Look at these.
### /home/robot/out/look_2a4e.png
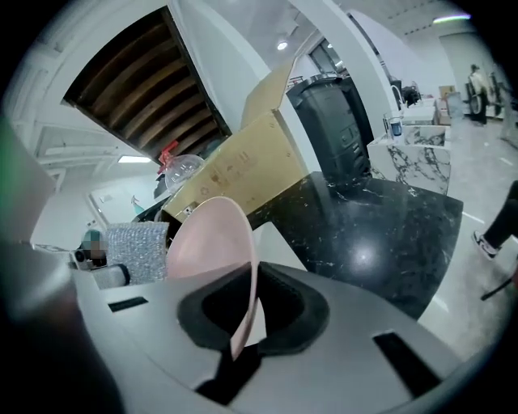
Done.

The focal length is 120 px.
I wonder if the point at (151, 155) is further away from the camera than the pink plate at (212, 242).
Yep.
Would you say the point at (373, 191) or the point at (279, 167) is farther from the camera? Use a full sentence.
For the point at (373, 191) versus the point at (279, 167), the deeper object is the point at (279, 167).
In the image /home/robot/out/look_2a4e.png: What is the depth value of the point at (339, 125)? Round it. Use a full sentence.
The point at (339, 125) lies at roughly 72 cm from the camera.
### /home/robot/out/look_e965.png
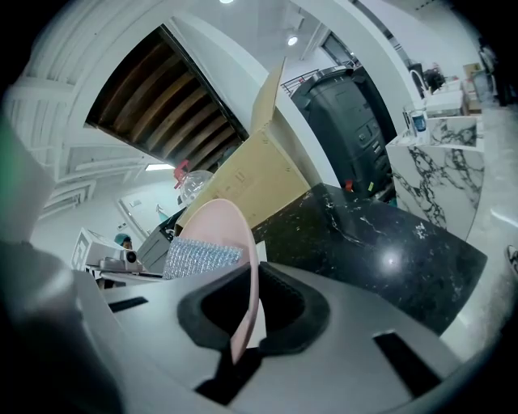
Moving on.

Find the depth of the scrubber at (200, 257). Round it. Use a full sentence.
The depth of the scrubber at (200, 257) is 11 cm.
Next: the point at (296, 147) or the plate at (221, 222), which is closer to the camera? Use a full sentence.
Checking the point at (296, 147) against the plate at (221, 222), the one with less depth is the plate at (221, 222).
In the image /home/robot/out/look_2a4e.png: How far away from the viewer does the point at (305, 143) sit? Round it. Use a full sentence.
The point at (305, 143) sits 67 cm from the camera.
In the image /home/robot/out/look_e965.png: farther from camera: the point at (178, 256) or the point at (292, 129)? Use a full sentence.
When the point at (178, 256) and the point at (292, 129) are compared by camera distance, the farther is the point at (292, 129).
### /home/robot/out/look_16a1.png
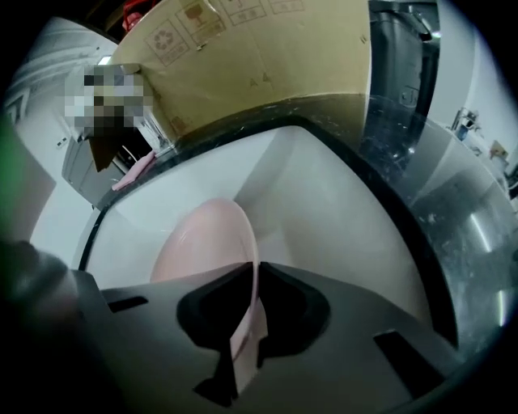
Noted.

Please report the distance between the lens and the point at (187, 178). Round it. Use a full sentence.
From the viewpoint of this photo, the point at (187, 178) is 16 cm away.
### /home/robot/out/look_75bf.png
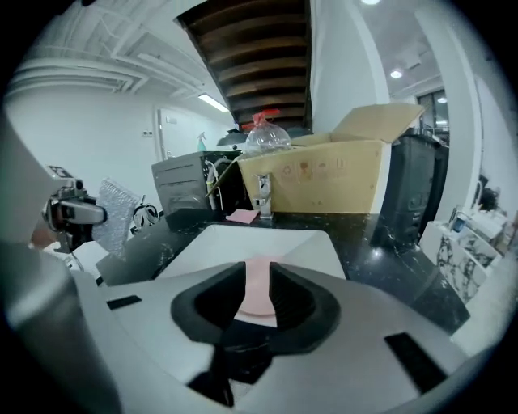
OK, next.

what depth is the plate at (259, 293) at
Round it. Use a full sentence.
Looking through the camera, the plate at (259, 293) is about 20 cm away.
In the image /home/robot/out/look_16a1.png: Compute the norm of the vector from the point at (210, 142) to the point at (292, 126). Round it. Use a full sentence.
The distance of the point at (210, 142) from the point at (292, 126) is about 10 cm.
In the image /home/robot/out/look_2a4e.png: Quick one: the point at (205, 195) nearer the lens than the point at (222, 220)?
Nope.
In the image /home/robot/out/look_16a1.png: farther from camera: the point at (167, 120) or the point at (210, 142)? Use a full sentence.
Ranking the point at (167, 120) and the point at (210, 142) by depth, the farther comes out as the point at (167, 120).
